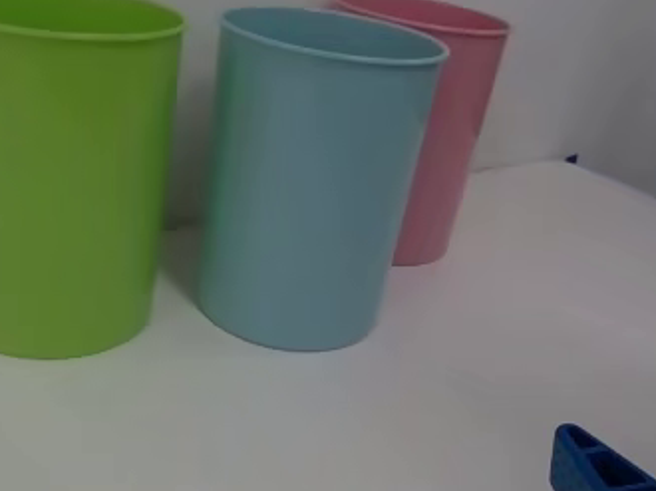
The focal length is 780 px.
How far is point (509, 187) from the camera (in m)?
0.927
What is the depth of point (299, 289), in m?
0.531
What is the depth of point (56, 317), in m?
0.494
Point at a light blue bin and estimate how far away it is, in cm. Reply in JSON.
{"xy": [319, 177], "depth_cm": 49.4}
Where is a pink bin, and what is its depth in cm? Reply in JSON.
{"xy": [450, 118], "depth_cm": 63.3}
